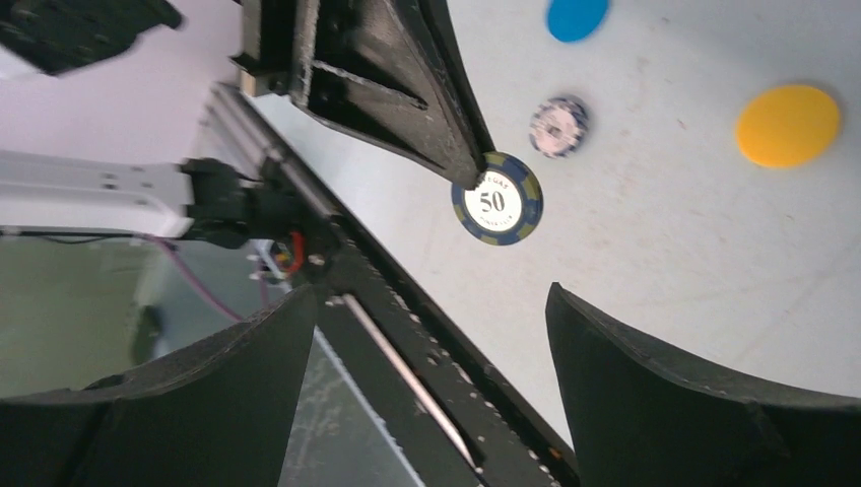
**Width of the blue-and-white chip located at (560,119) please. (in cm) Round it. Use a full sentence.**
The width across the blue-and-white chip located at (560,119) works out to 4 cm.

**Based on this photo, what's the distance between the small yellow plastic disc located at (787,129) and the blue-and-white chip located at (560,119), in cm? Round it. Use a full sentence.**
The small yellow plastic disc located at (787,129) and the blue-and-white chip located at (560,119) are 14 cm apart.

